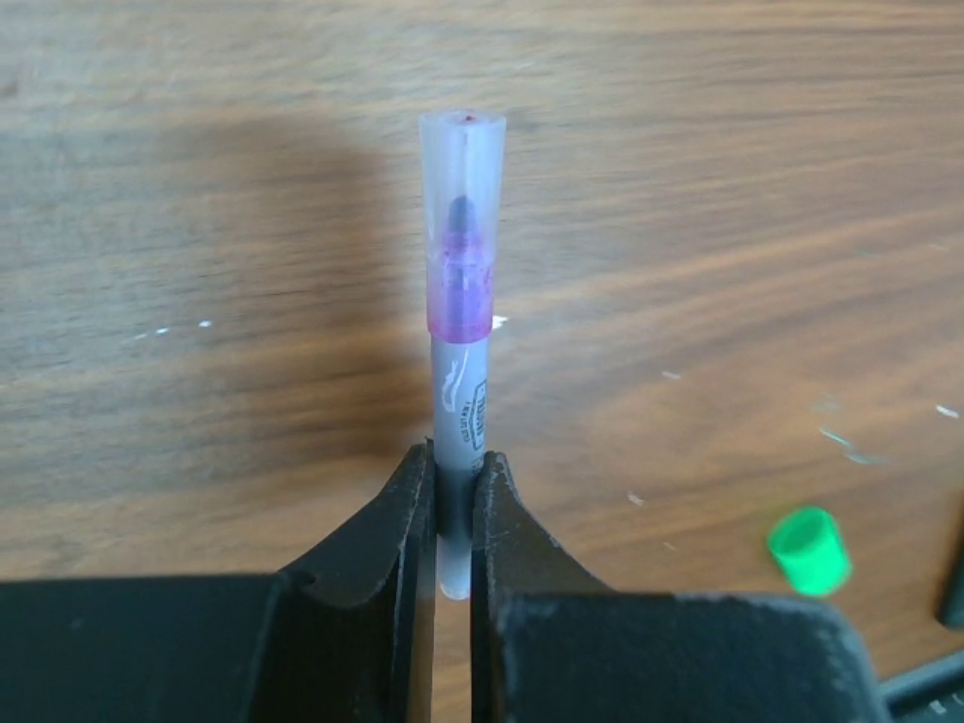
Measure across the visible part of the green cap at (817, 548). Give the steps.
Actual size ~ 2.6 cm
Opposite edges: (783, 570), (839, 535)
Apparent size = sqrt((839 - 783)**2 + (570 - 535)**2) = 66 px
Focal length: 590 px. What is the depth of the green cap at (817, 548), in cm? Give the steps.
Depth = focal length * actual size / apparent size = 590 * 2.6 / 66 = 23.2 cm
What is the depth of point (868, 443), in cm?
23.8
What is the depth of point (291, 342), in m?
0.152
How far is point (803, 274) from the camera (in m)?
0.198
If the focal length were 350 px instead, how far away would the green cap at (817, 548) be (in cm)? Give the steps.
Depth = focal length * actual size / apparent size = 350 * 2.6 / 66 = 13.8 cm
